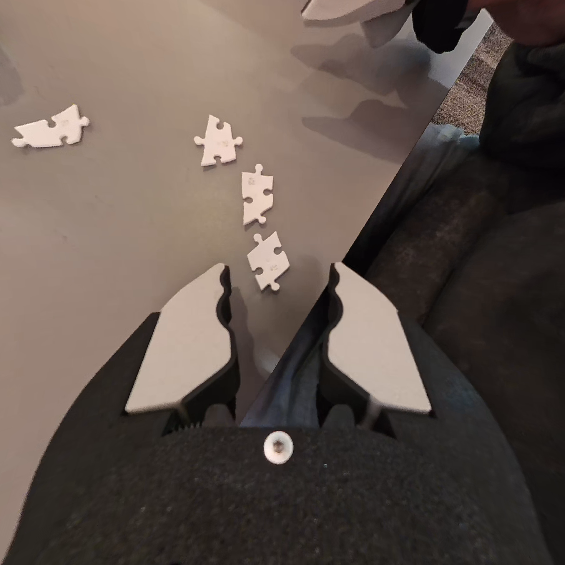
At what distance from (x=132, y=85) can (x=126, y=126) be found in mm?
34

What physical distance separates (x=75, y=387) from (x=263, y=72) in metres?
0.262

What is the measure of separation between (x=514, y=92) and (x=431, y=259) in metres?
0.161

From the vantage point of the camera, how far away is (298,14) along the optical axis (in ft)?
0.664

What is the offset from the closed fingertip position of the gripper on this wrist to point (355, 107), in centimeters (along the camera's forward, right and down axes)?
(5.3, 6.2, -13.5)

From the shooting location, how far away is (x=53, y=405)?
5.54 inches

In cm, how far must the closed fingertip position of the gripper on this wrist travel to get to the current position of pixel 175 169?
10.8

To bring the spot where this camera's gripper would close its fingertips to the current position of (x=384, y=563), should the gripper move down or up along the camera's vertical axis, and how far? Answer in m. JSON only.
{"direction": "down", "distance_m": 0.053}

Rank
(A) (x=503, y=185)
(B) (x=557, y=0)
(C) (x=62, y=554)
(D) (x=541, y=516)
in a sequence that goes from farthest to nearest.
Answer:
1. (A) (x=503, y=185)
2. (B) (x=557, y=0)
3. (D) (x=541, y=516)
4. (C) (x=62, y=554)

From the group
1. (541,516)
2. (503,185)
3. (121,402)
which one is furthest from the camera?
(503,185)

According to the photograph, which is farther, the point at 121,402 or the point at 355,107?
the point at 355,107

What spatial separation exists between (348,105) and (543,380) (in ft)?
0.766

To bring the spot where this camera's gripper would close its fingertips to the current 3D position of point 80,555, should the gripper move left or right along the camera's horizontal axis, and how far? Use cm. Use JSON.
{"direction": "left", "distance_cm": 3.0}

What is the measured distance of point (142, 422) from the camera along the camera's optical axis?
0.057 meters

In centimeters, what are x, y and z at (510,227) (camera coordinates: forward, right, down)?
(20.9, 20.0, -4.9)

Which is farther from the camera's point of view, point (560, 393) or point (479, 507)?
point (560, 393)

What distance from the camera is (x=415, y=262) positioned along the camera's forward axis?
231 millimetres

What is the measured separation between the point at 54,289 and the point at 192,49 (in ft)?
0.668

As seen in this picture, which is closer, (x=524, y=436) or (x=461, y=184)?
(x=524, y=436)

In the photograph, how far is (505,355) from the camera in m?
0.156

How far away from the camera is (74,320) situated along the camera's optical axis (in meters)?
0.149

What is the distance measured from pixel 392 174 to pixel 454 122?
124.7 centimetres

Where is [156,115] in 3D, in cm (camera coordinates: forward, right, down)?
(17.4, -9.3, -12.3)

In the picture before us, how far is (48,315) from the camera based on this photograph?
14.7cm

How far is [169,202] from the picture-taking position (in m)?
0.167

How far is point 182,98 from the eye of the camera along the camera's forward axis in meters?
0.179

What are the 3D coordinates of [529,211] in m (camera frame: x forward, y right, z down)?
(0.208, 0.217, -0.062)
